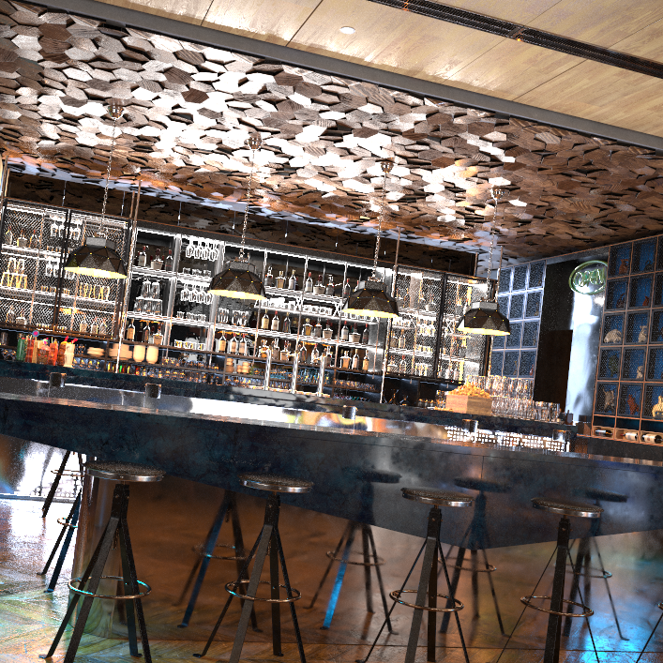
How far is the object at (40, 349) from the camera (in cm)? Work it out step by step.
Endpoints: (38, 331), (37, 363)
Real span ≈ 29.1 cm
Span in pixels = √((38 - 37)² + (363 - 331)²) = 32 px
Focal length ≈ 830 px
Depth = focal length · real span / span in pixels = 830 · 29.1 / 32 = 754.8 cm
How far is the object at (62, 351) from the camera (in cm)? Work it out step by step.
Endpoints: (65, 337), (60, 366)
Real span ≈ 26.6 cm
Span in pixels = √((65 - 60)² + (366 - 337)²) = 29 px
Depth = focal length · real span / span in pixels = 830 · 26.6 / 29 = 761.3 cm
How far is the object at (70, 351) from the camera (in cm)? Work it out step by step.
Endpoints: (74, 339), (68, 367)
Real span ≈ 25.4 cm
Span in pixels = √((74 - 68)² + (367 - 339)²) = 29 px
Depth = focal length · real span / span in pixels = 830 · 25.4 / 29 = 727.0 cm
